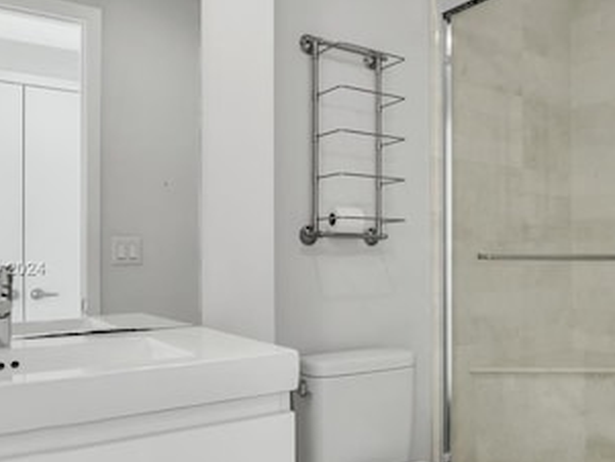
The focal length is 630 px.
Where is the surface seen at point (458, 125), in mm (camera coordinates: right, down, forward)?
(551, -379, 2222)

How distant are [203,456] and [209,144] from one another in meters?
0.90

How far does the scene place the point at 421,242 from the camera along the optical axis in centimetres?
218

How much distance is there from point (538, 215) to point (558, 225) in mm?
85

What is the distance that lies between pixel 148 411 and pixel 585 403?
1464mm

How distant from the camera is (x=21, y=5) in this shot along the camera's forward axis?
156 centimetres

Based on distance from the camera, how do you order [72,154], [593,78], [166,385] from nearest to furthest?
[166,385] → [72,154] → [593,78]

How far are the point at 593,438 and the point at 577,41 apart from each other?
4.32ft

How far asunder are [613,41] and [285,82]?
3.43 ft

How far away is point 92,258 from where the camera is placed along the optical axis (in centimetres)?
160

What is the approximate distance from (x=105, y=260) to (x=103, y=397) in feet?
2.19

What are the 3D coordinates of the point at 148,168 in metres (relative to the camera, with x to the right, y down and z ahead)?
(-0.37, -0.15, 1.67)

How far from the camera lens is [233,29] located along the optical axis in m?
1.78

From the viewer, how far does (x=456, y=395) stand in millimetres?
2161

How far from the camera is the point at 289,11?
1.99m

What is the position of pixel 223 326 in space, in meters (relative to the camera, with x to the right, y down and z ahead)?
(-0.21, 0.25, 1.72)

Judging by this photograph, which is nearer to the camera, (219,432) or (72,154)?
(219,432)

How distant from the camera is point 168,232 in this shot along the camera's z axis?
169 centimetres

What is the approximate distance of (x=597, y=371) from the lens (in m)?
1.87

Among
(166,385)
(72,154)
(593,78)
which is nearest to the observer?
(166,385)

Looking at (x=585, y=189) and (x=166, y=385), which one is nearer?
(x=166, y=385)

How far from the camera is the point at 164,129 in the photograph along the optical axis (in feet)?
5.56

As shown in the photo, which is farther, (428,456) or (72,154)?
(428,456)
